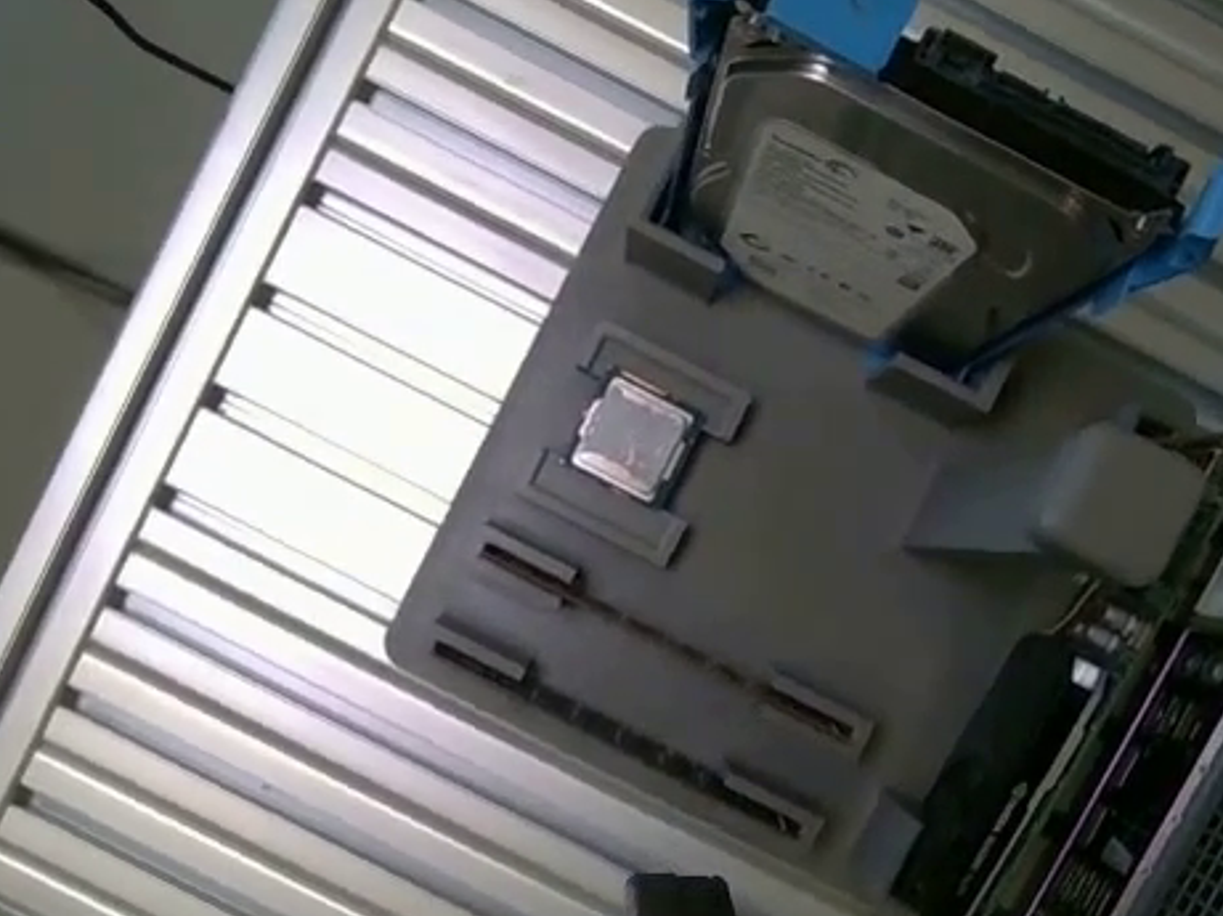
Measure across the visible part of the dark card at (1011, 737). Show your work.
Actual size: about 9.1 cm
Endpoints: (913, 910), (1068, 638)
Size in the image = sqrt((1068 - 913)^2 + (910 - 638)^2) = 313 px
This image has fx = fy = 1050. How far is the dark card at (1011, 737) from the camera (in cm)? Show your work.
Depth = focal length * actual size / size in the image = 1050 * 9.1 / 313 = 30.5 cm
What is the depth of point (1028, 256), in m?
0.242
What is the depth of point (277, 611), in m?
0.369
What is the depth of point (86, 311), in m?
1.144
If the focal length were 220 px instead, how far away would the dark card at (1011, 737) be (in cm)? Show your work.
Depth = focal length * actual size / size in the image = 220 * 9.1 / 313 = 6.4 cm
